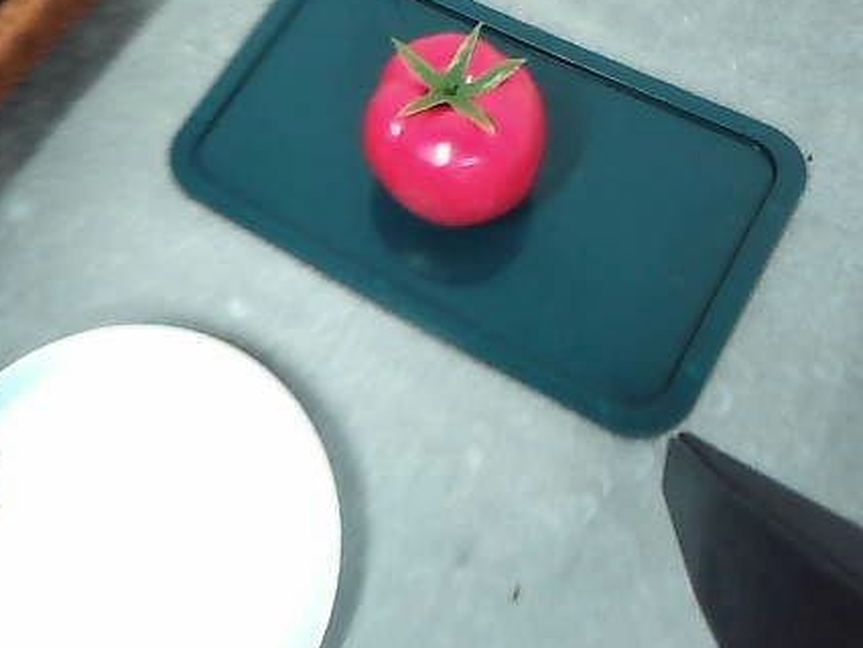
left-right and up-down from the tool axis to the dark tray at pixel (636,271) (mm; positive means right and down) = (137, 86)
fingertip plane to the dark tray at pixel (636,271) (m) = 0.270
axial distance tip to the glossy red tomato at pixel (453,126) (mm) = 256
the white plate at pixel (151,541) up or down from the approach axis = down
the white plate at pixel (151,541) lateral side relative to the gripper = left
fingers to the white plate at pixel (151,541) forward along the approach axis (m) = 0.208
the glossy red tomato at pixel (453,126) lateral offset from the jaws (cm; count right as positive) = 5.1
